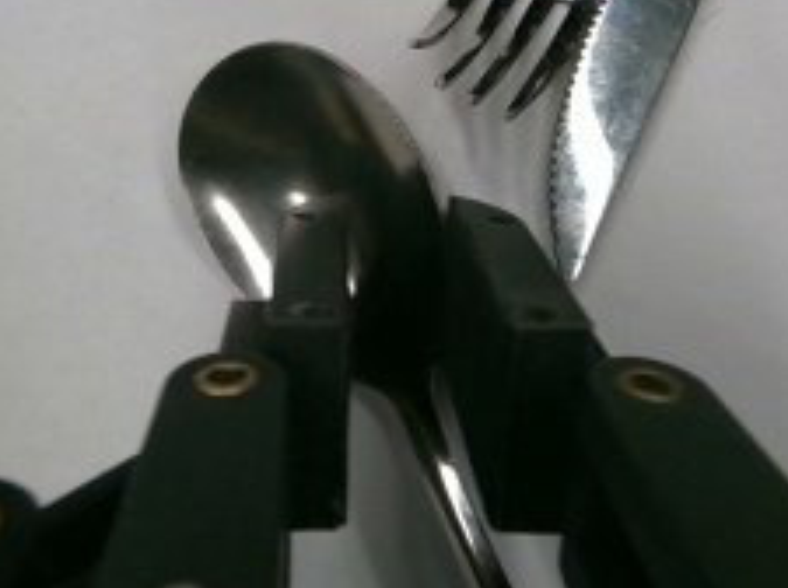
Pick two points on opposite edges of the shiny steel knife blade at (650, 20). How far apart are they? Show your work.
Physical size: about 1.4 cm
Edges: (605, 0), (684, 36)
Apparent size = sqrt((684 - 605)^2 + (36 - 0)^2) = 87 px
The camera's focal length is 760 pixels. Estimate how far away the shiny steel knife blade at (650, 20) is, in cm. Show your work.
Depth = focal length * physical size / apparent size = 760 * 1.4 / 87 = 12.2 cm
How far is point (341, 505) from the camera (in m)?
0.074
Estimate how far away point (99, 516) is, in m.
0.062
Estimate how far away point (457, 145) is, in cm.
12.5
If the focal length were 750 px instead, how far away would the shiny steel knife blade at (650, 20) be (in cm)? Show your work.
Depth = focal length * physical size / apparent size = 750 * 1.4 / 87 = 12.1 cm
